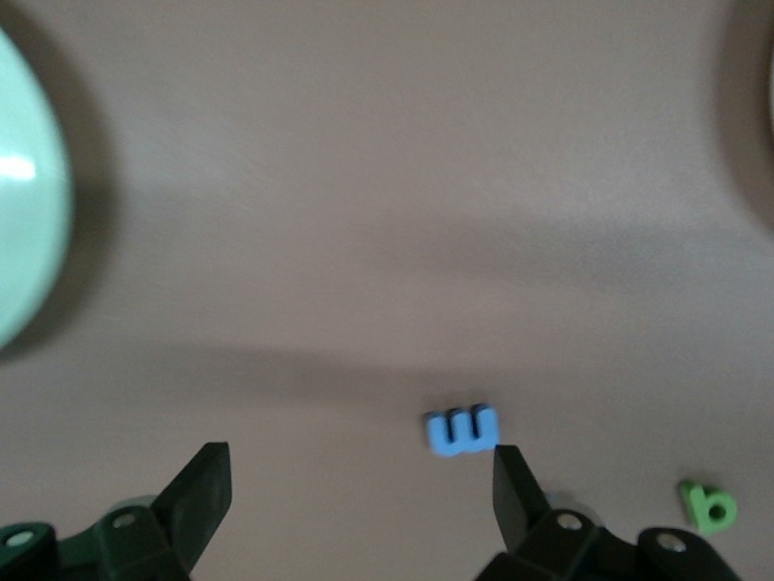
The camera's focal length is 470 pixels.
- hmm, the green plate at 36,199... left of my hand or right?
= left
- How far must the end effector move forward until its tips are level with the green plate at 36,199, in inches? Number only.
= 2.6
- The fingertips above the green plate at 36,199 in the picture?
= no
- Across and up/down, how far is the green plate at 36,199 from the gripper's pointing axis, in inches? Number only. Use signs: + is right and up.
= [-6.3, 4.1]
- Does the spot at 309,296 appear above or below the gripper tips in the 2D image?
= above
